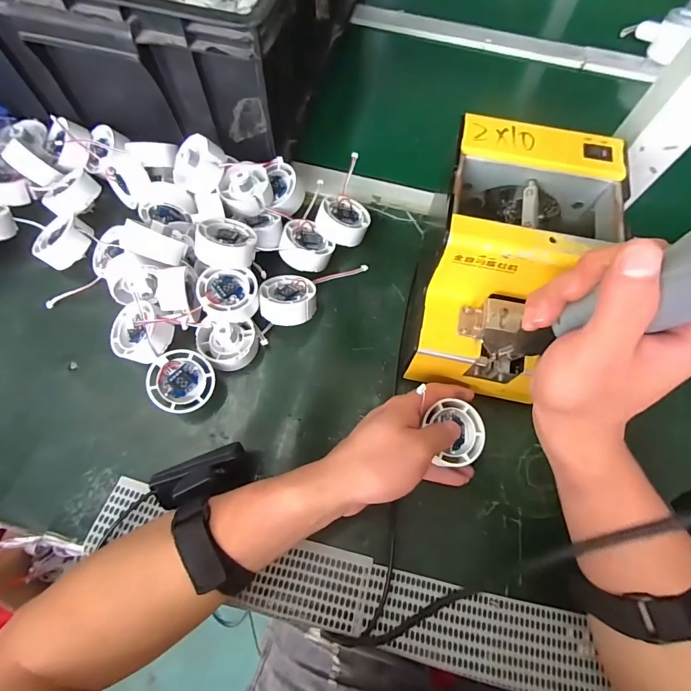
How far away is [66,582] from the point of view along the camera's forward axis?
25.4 centimetres

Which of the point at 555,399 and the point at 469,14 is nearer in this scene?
the point at 555,399

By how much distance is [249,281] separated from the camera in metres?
0.365

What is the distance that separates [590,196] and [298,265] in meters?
0.259

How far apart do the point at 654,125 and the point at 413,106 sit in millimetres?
846

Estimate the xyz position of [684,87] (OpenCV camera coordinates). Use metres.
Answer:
(0.238, -0.181, 0.275)

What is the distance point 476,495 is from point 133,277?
0.368m

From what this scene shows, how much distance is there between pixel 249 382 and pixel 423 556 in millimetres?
212

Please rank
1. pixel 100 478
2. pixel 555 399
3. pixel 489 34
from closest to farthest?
pixel 555 399 → pixel 100 478 → pixel 489 34

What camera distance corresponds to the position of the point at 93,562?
0.258m

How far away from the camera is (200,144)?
39.2cm

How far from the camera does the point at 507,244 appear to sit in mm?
264

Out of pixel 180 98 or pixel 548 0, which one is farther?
pixel 548 0

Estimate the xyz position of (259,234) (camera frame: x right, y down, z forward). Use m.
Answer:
(-0.085, -0.110, 0.390)

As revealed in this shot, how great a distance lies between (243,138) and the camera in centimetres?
41.6

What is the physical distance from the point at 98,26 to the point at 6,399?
13.34 inches

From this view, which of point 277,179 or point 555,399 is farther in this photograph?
point 277,179

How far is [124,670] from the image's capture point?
25.4cm

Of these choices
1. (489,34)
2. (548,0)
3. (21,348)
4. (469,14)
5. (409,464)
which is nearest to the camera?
(409,464)

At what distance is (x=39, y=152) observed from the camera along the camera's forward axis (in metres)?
0.417

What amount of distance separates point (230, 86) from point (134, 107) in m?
0.155

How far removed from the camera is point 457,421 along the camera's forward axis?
1.069ft

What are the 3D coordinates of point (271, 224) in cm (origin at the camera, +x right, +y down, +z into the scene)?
(-7.5, -12.4, 39.9)
